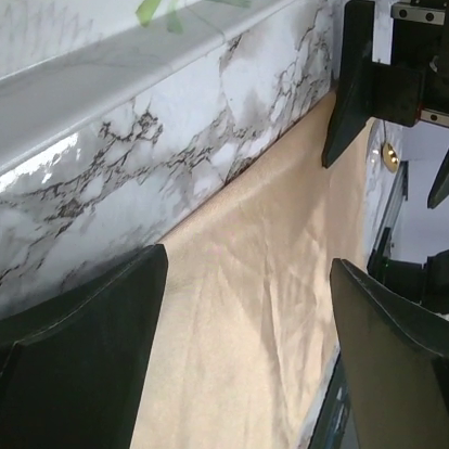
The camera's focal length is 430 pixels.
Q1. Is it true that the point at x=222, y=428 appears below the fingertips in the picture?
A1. Yes.

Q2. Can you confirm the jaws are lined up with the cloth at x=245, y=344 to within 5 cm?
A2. No.

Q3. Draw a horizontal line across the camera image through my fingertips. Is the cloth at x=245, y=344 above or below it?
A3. Below.

